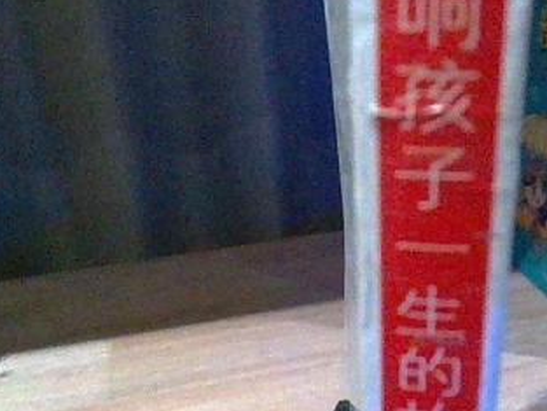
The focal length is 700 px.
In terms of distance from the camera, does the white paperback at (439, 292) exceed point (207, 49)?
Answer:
no
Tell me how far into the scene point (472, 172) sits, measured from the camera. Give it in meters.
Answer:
0.049m
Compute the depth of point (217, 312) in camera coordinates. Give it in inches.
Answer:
20.1in
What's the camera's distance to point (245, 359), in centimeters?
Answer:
44.5cm
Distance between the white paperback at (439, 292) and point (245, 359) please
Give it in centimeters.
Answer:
40.3cm
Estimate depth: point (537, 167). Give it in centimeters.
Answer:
48.0cm
